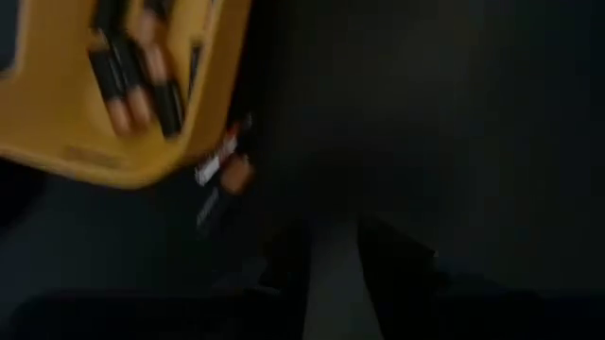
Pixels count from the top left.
Operator: how far behind the surface at [110, 181], depth-wise, is the surface at [142, 85] (centimeters)? No need to be exact. Reply in plain English.
Robot: By about 4 cm.
Operator: Tell me how far into the scene the yellow tray near [65, 112] sits, measured from the camera. I need it in centimeters. No need to be exact. Reply in plain English.
Robot: About 16 cm.
Operator: I'm wondering how far the yellow tray near [65, 112] is from the surface at [545, 115]. I need it in centimeters. No need to be exact. Reply in plain English.
Robot: roughly 25 cm
Operator: Report the depth value at the surface at [545, 115]. I need it in centimeters. No need to be exact. Reply in plain English.
Robot: I'd estimate 16 cm.
Operator: Tell me how far it is between the surface at [250, 18] and the surface at [110, 181]. I need it in centimeters. No need to be exact. Reply in plain English.
Robot: They're about 11 cm apart.
Operator: How long would a straight line from the surface at [383, 155] to the surface at [233, 242] be (centimeters)? No need to be exact. Reply in plain English.
Robot: About 10 cm.
